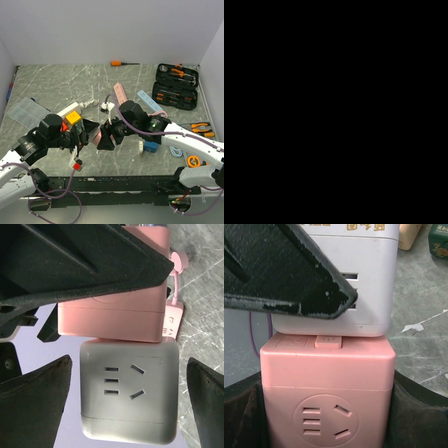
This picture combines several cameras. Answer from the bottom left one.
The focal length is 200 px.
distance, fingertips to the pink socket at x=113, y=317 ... 5.2 centimeters
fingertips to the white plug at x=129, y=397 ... 4.3 centimeters
